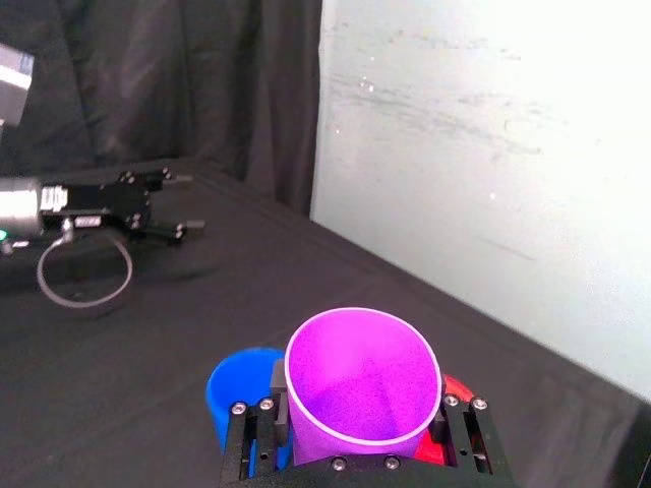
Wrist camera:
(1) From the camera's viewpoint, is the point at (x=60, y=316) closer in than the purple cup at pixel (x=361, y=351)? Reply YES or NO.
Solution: NO
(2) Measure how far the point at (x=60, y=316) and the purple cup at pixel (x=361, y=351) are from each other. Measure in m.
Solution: roughly 0.374m
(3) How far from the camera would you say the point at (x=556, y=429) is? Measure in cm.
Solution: 35.1cm.
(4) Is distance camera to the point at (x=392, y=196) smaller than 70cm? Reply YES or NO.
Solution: NO
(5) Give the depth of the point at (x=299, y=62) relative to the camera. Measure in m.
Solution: That's 0.892m.
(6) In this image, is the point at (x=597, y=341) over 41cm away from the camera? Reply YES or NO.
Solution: YES
